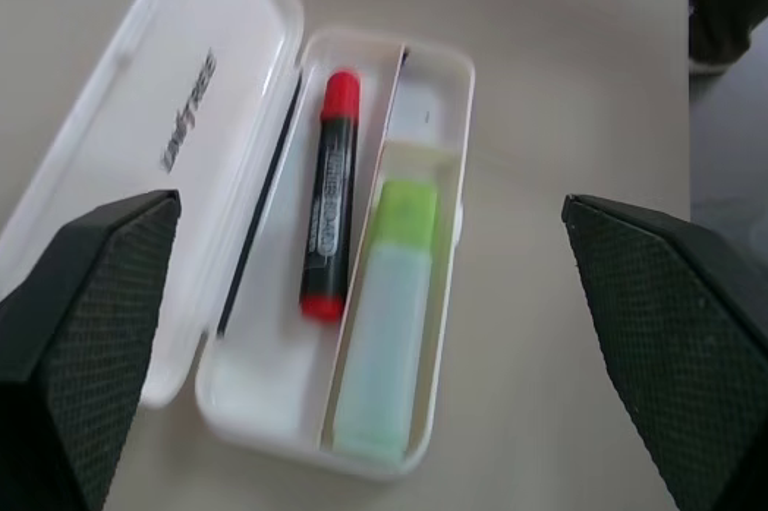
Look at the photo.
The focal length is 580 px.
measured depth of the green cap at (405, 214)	232 millimeters.
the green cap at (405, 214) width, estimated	23 millimeters.
